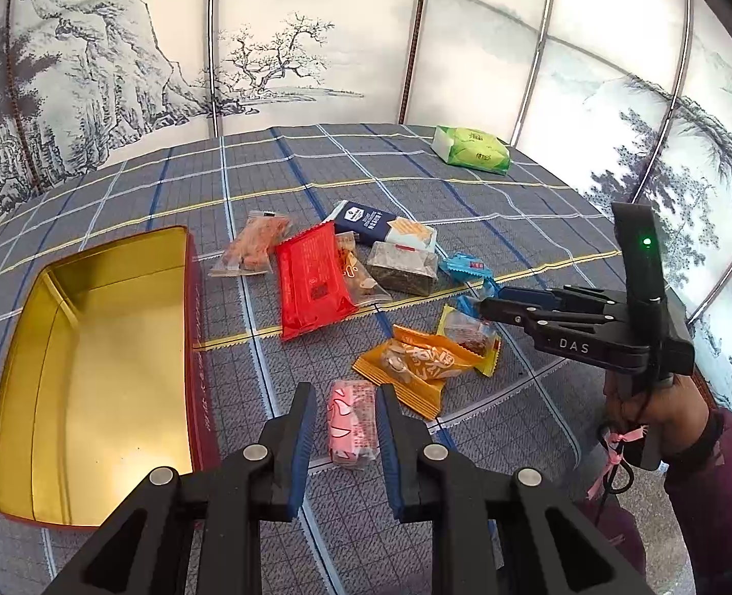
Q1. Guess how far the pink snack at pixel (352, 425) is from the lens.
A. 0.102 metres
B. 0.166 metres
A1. B. 0.166 metres

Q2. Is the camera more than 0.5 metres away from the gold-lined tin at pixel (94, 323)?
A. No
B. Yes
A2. A. No

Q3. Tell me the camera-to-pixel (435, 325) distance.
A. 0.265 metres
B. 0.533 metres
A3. A. 0.265 metres

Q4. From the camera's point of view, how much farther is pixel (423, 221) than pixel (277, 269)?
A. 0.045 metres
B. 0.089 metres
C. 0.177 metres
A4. B. 0.089 metres

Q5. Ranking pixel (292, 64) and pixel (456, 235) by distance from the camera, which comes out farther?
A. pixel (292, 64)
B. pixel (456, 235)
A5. A. pixel (292, 64)

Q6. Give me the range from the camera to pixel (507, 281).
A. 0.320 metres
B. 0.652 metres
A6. A. 0.320 metres

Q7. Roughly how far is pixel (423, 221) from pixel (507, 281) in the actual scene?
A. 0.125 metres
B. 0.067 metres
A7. A. 0.125 metres

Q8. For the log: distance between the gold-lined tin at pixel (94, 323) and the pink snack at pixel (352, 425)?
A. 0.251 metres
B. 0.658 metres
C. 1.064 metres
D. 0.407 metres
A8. A. 0.251 metres

